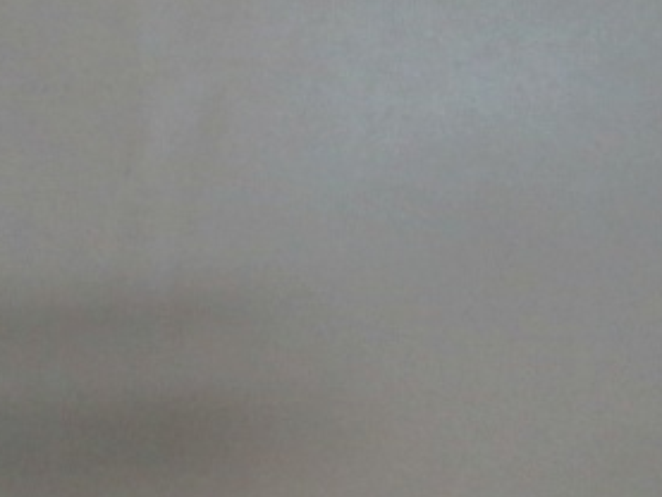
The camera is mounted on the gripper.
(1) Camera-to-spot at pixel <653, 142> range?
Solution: ~642 mm
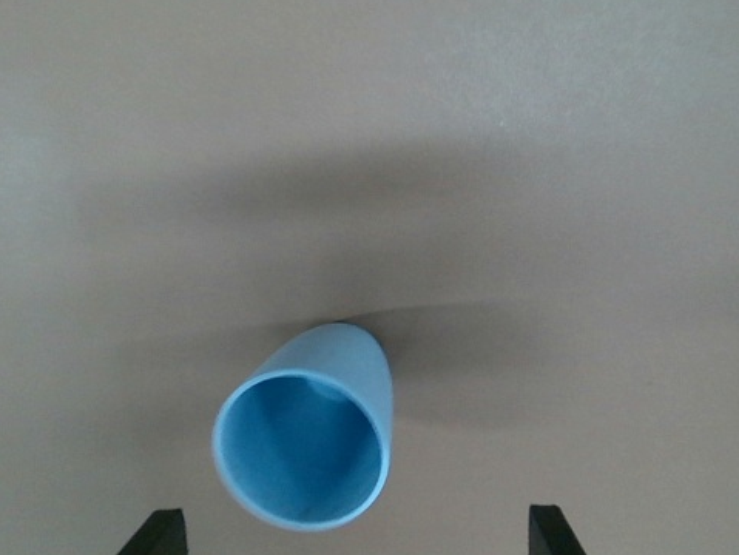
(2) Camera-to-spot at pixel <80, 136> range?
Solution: ~352 mm
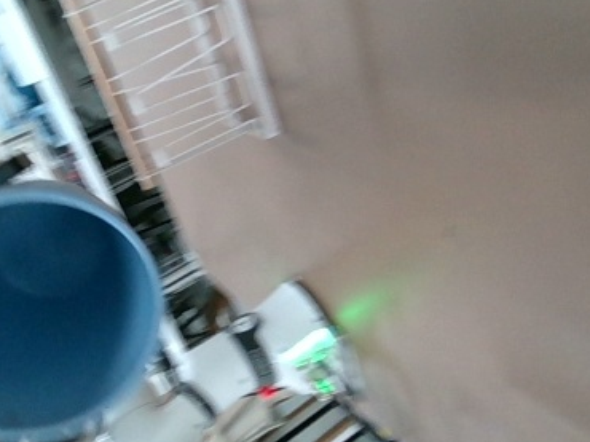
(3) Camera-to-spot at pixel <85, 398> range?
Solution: ~219 mm
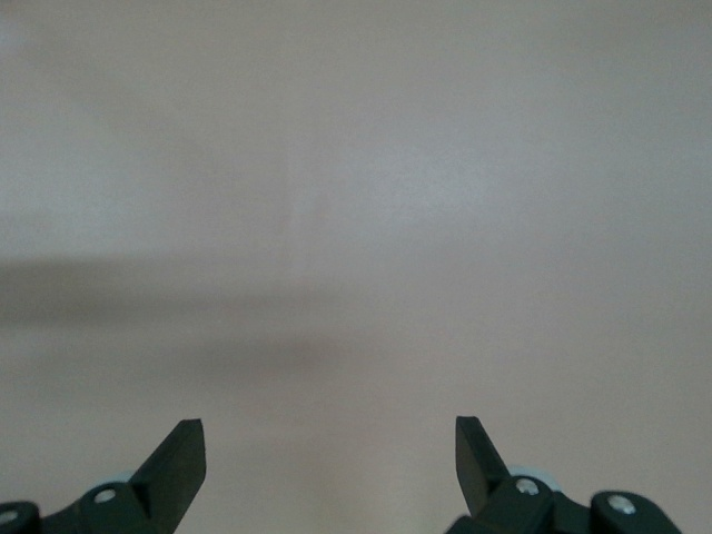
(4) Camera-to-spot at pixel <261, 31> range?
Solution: ~611 mm
